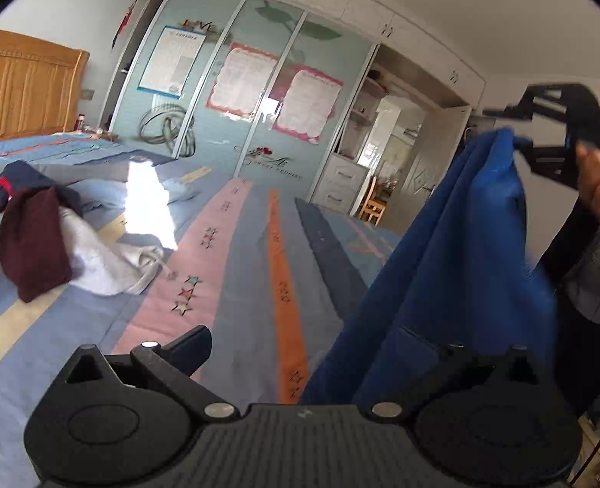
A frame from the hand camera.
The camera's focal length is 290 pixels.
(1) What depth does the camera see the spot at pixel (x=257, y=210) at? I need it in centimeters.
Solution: 111.1 cm
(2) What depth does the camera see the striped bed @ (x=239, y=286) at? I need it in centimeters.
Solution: 55.7 cm
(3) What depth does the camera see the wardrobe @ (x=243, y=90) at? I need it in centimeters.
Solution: 214.3 cm
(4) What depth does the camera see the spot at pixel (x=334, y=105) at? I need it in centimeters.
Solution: 230.7 cm
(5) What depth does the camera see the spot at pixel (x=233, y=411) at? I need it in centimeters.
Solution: 5.9 cm
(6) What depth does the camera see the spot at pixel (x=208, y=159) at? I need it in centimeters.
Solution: 232.2 cm
